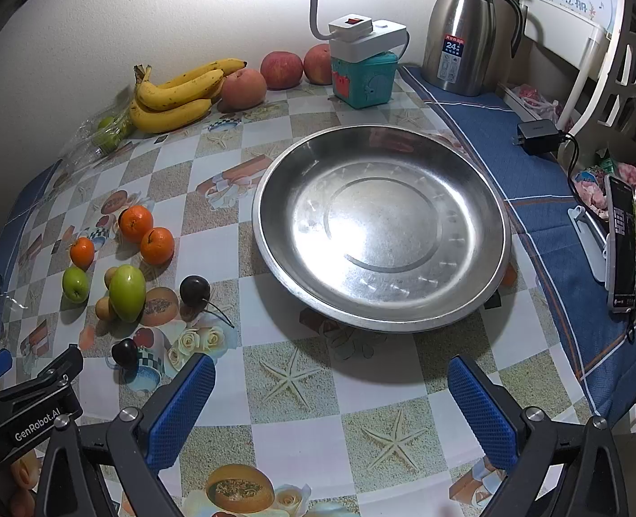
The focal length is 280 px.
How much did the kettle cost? I can't tell the kettle's price from the photo.
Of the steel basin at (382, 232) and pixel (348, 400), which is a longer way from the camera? The steel basin at (382, 232).
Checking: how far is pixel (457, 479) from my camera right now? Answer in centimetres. About 13.3 centimetres.
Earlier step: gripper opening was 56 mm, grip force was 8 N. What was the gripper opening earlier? The gripper opening was 56 mm.
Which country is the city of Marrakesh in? Morocco
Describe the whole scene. A large, empty metal basin sits on a table with a checked, starfish-patterned cloth. Bananas and reddish round fruit are at the back, with smaller orange, green and dark fruit on the left. A kettle, a power adapter and a phone are on the right, and black gripper jaws with blue pads reach in from the bottom.
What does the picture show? It shows a gripper over a table with a shiny metal basin, assorted fruit and a few household items.
